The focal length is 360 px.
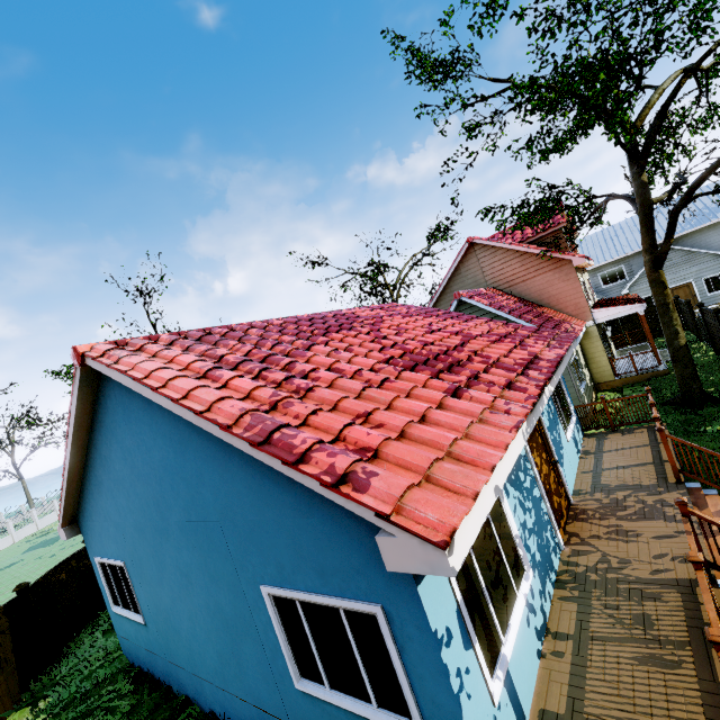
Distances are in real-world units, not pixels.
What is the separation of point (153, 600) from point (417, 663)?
6.28 metres

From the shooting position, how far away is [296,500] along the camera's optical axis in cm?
396

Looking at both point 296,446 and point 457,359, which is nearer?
point 296,446

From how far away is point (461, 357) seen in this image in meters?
7.36

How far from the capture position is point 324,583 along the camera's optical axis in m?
3.97

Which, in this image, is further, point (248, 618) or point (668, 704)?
point (248, 618)

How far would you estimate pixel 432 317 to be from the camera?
451 inches

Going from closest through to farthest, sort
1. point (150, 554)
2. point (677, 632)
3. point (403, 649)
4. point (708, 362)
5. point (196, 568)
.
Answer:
point (403, 649), point (677, 632), point (196, 568), point (150, 554), point (708, 362)

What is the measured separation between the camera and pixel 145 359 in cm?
532

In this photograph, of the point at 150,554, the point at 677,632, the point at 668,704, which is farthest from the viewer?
the point at 150,554

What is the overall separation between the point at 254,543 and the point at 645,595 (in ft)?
17.8

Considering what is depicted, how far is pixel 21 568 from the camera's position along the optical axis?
23594 mm

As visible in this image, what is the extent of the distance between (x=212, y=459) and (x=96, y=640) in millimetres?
11034

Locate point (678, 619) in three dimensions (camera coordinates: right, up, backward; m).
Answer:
(4.03, -3.28, -4.55)

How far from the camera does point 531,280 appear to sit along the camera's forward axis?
60.2 ft

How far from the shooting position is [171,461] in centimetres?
551

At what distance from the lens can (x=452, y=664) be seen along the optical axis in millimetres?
3311

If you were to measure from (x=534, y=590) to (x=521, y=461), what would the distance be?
1882 mm

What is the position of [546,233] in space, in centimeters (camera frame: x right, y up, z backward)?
(923, 627, -1784)

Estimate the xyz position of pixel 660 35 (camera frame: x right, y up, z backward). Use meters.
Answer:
(7.61, 8.21, -9.10)

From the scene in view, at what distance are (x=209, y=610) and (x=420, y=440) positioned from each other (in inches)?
187

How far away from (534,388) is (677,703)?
375cm
